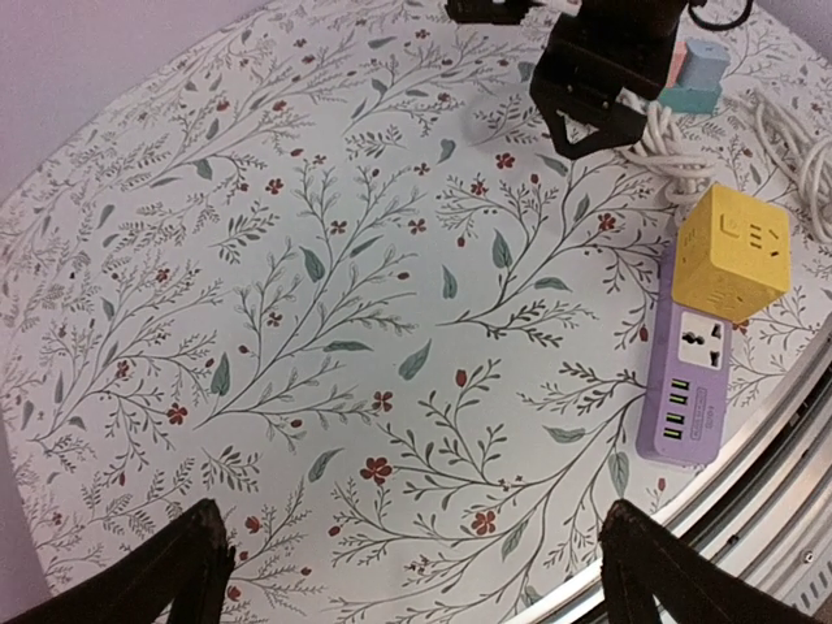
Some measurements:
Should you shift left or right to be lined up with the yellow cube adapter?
For the yellow cube adapter, it's right.
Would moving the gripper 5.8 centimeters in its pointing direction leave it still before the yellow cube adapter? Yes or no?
yes
